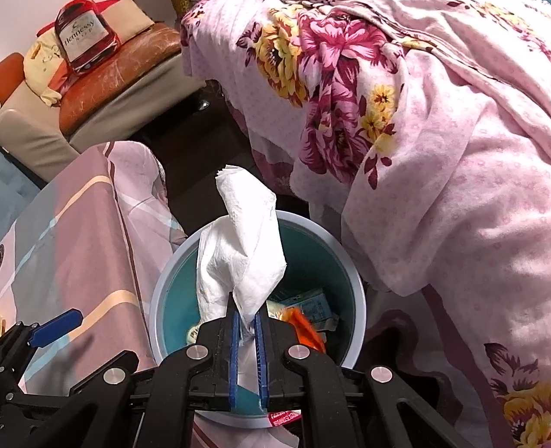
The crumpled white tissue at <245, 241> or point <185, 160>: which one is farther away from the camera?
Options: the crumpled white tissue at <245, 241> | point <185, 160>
point <185, 160>
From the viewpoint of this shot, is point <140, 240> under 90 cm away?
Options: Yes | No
Yes
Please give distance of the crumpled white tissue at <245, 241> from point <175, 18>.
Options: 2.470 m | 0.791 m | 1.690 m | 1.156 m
1.690 m
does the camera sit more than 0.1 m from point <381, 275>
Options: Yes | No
Yes
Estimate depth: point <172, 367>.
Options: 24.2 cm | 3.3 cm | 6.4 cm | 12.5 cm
6.4 cm
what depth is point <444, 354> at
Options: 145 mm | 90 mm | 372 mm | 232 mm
232 mm
